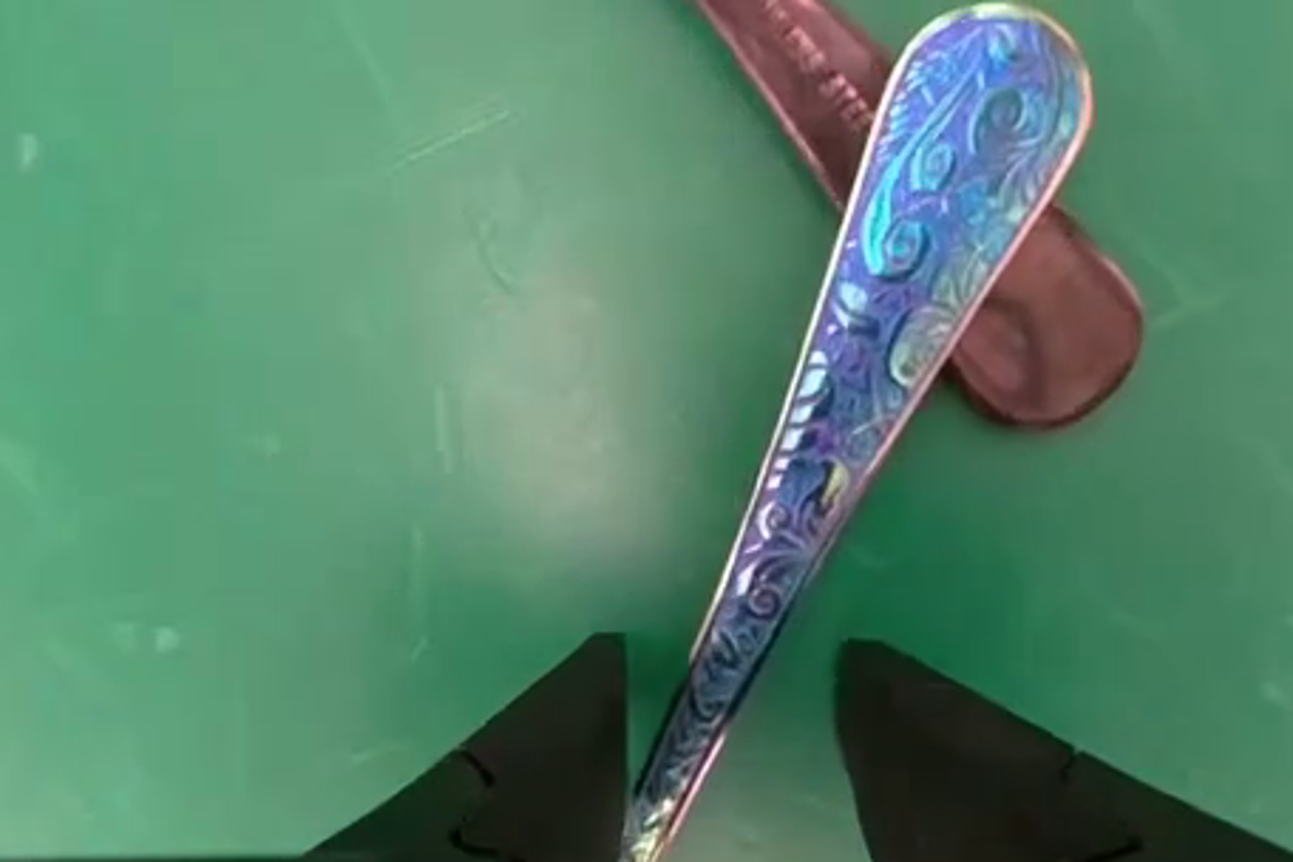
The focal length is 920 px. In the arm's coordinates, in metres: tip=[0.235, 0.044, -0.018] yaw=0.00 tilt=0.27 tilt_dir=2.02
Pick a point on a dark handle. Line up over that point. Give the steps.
Dark handle: pixel (1059, 324)
Going straight down, the gripper lands at: (738, 676)
Error right in the image ~ 0.032 m
Error up in the image ~ 0.040 m
Image right, in the arm's axes = (cos(yaw), sin(yaw)) = (cos(0.00), sin(0.00)) = (1.000, 0.000)
Image up, in the arm's axes = (-sin(yaw), cos(yaw)) = (0.000, 1.000)
Move = error right * image right + error up * image up = 0.032 * (1.000, 0.000) + 0.040 * (0.000, 1.000) = (0.032, 0.040) m
New position = tip + move = (0.235, 0.044) + (0.032, 0.040) = (0.267, 0.084) m
Length of the move = sqrt(0.032**2 + 0.040**2) = 0.051 m
Lined up to begin with (within 0.02 m)? 0.051 >= 0.02, so no
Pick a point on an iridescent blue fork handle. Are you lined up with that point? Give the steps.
Iridescent blue fork handle: pixel (871, 395)
Going straight down, the gripper lands at: (738, 676)
Error right in the image ~ 0.013 m
Error up in the image ~ 0.033 m
Image right, in the arm's axes = (cos(yaw), sin(yaw)) = (cos(0.00), sin(0.00)) = (1.000, 0.000)
Image up, in the arm's axes = (-sin(yaw), cos(yaw)) = (0.000, 1.000)
Move = error right * image right + error up * image up = 0.013 * (1.000, 0.000) + 0.033 * (0.000, 1.000) = (0.013, 0.033) m
New position = tip + move = (0.235, 0.044) + (0.013, 0.033) = (0.248, 0.077) m
Length of the move = sqrt(0.013**2 + 0.033**2) = 0.035 m
Lined up (within 0.02 m)? 0.035 >= 0.02, so no
